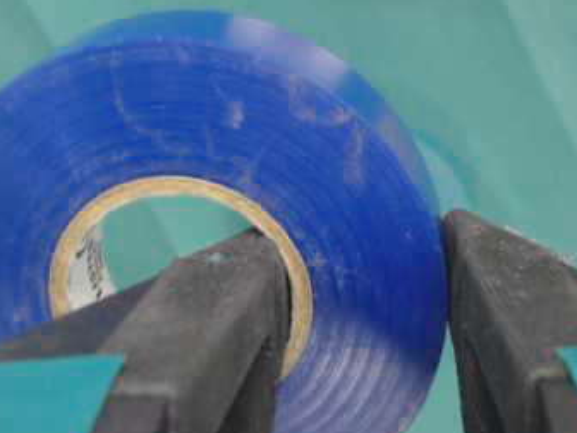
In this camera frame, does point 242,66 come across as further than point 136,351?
Yes

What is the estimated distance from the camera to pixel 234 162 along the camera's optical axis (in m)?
0.135

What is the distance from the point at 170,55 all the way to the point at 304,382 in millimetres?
47

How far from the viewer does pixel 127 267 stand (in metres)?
0.383

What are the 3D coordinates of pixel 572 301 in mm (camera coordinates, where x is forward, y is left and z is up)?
(108, -29, -9)

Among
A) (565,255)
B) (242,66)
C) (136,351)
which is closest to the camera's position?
(136,351)

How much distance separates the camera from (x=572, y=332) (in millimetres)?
98

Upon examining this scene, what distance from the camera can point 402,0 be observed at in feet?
1.137

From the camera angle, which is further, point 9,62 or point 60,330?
point 9,62

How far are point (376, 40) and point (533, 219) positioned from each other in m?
0.077

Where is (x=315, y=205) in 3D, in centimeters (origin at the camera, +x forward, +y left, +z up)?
(13.6, -0.3, 0.1)

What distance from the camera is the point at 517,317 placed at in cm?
10.4

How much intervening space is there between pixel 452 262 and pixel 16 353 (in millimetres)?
59

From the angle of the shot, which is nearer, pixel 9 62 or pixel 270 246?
pixel 270 246

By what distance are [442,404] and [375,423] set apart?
23.2 centimetres

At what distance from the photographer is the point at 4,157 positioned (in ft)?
0.451

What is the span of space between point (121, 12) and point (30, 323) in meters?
0.235

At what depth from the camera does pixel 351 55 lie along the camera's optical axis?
0.354 metres

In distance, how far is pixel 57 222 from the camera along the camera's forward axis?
0.140 m

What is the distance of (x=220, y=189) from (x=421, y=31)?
224 millimetres

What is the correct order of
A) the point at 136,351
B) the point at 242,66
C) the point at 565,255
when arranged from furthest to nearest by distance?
the point at 565,255, the point at 242,66, the point at 136,351

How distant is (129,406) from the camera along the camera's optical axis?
0.085 metres

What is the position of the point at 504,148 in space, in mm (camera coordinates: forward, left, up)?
(350, -70, 22)
